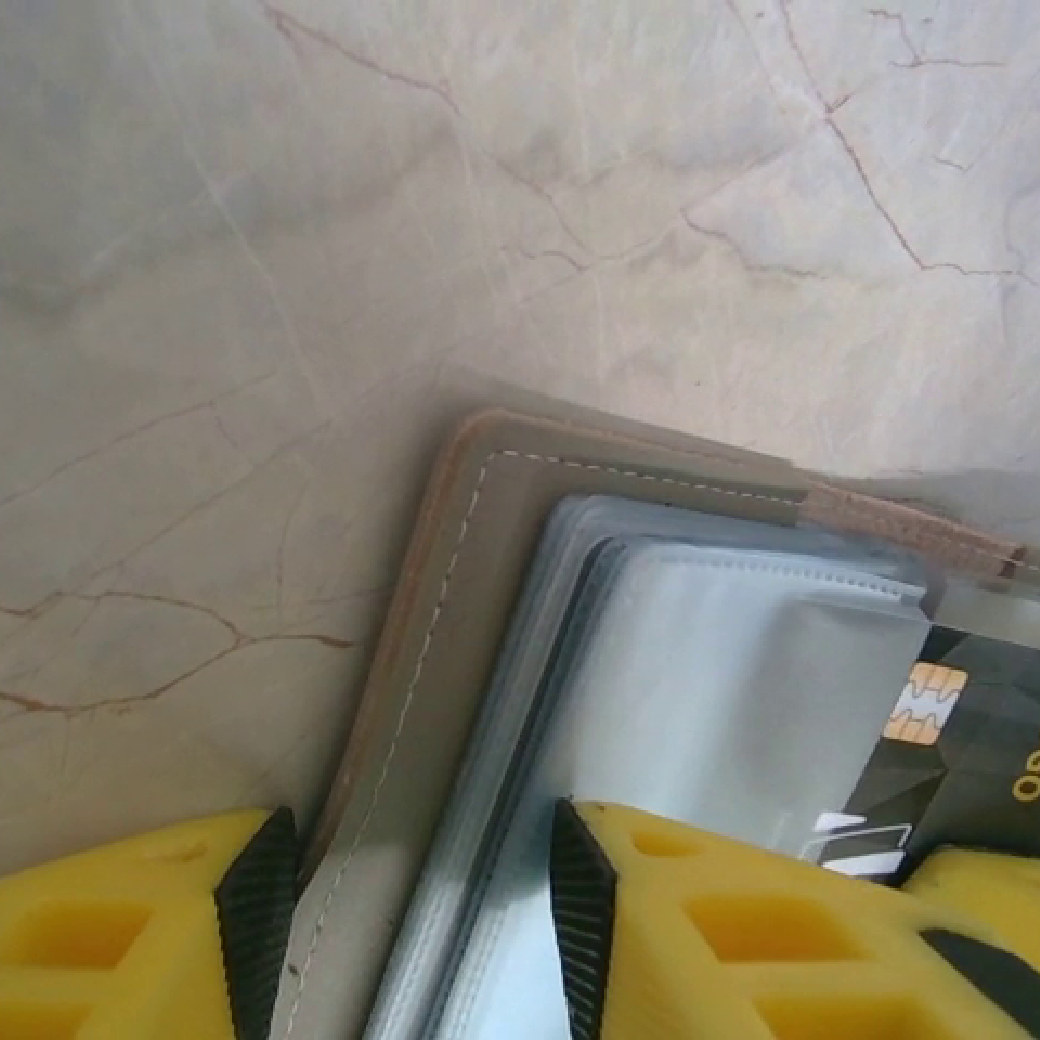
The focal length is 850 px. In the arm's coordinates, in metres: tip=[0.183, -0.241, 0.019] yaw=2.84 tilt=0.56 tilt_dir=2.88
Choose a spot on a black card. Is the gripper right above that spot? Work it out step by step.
Black card: pixel (999, 724)
Where the gripper would land: (417, 844)
Gap right in the image ≈ 0.085 m
Gap up in the image ≈ -0.008 m, after correcting for the viewing angle (in raw pixels, the point is above the landing spot)
Image right, in the arm's axes = (cos(yaw), sin(yaw)) = (cos(2.84), sin(2.84)) = (-0.955, 0.297)
Image up, in the arm's axes = (-sin(yaw), cos(yaw)) = (-0.297, -0.955)
Move = gap right × image right + gap up × image up = 0.085 × (-0.955, 0.297) + (-0.008) × (-0.297, -0.955) = (-0.079, 0.033) m
Goal = tip + move = (0.183, -0.241) + (-0.079, 0.033) = (0.104, -0.208) m
Length of the move = √((-0.079)² + 0.033²) = 0.086 m
Lined up (within 0.02 m)? 0.086 ≥ 0.02, so no
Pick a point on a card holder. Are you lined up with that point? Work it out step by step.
Card holder: pixel (423, 631)
Where the gripper would land: (417, 844)
Gap right in the image ≈ 0.003 m
Gap up in the image ≈ 0.024 m
Image right, in the arm's axes = (cos(yaw), sin(yaw)) = (cos(2.84), sin(2.84)) = (-0.955, 0.297)
Image up, in the arm's axes = (-sin(yaw), cos(yaw)) = (-0.297, -0.955)
Move = gap right × image right + gap up × image up = 0.003 × (-0.955, 0.297) + 0.024 × (-0.297, -0.955) = (-0.010, -0.022) m
Goal = tip + move = (0.183, -0.241) + (-0.010, -0.022) = (0.173, -0.263) m
Length of the move = √((-0.010)² + (-0.022)²) = 0.024 m
Lined up (within 0.02 m)? 0.024 ≥ 0.02, so no
